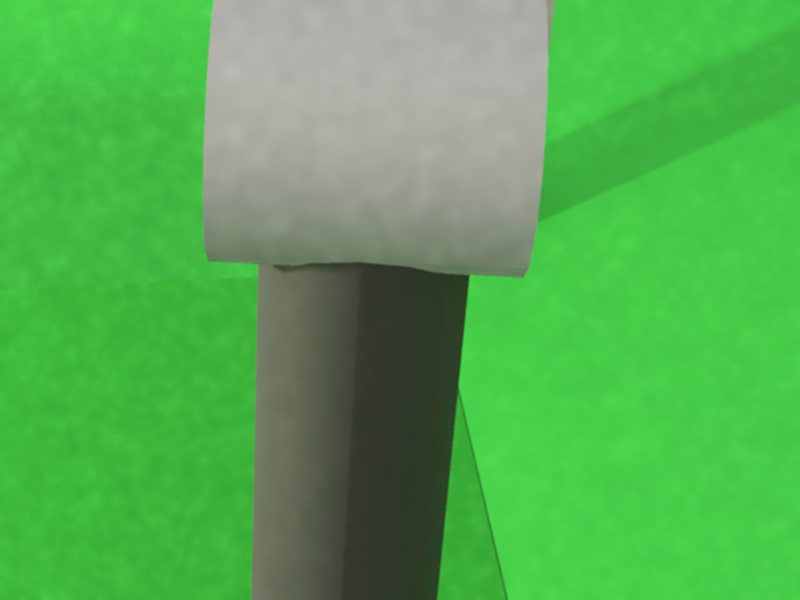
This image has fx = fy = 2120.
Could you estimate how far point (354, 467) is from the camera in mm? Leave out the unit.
769

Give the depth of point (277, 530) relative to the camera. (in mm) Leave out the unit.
807

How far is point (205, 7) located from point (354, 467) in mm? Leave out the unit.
2094

